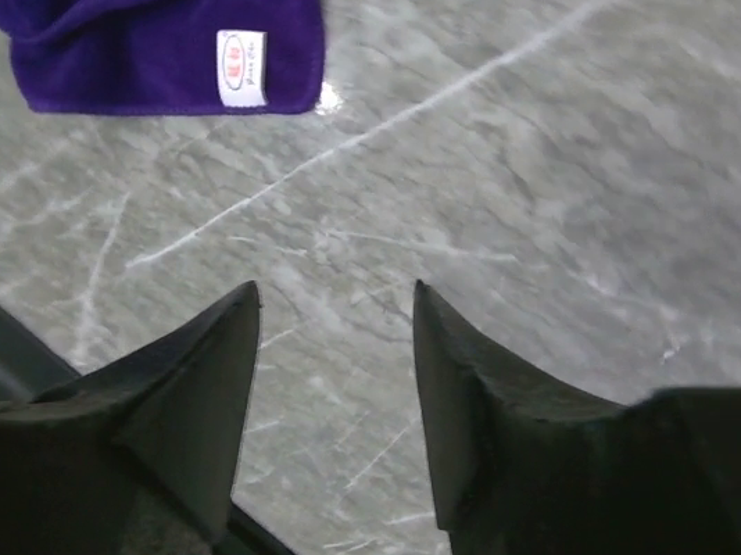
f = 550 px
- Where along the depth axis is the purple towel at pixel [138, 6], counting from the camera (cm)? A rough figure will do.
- 26 cm
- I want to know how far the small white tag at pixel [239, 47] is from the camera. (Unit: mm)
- 258 mm
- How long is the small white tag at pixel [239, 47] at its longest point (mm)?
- 36 mm
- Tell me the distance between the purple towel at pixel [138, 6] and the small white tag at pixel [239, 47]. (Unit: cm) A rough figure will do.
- 5 cm
